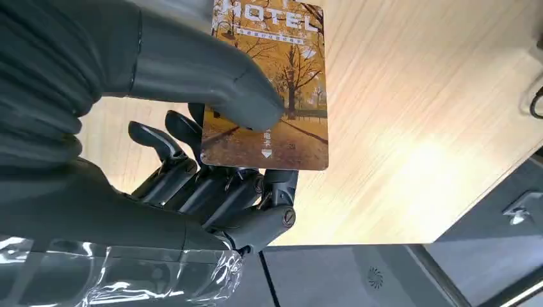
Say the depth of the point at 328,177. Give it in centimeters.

33.5 cm.

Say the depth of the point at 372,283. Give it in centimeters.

131.6 cm.

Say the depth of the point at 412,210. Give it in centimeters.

44.1 cm.

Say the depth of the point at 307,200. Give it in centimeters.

35.2 cm.

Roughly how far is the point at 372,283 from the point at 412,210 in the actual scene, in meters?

I'd say 1.052 m.

